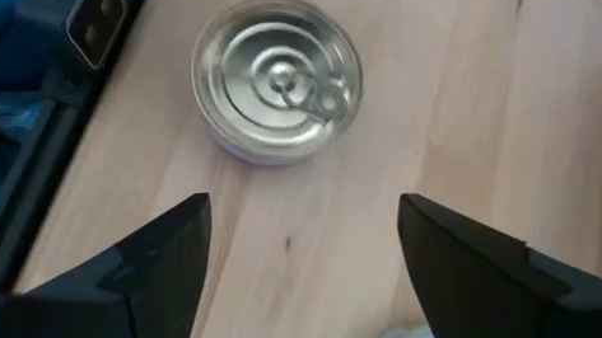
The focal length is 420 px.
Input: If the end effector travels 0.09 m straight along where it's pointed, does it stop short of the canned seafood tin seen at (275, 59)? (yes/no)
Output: yes
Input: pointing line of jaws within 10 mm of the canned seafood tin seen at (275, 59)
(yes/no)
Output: no
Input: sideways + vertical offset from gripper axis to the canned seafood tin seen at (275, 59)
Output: 0.005 m to the left, 0.026 m up
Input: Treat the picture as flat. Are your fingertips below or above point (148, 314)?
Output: above
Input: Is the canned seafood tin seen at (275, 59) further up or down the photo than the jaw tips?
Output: up
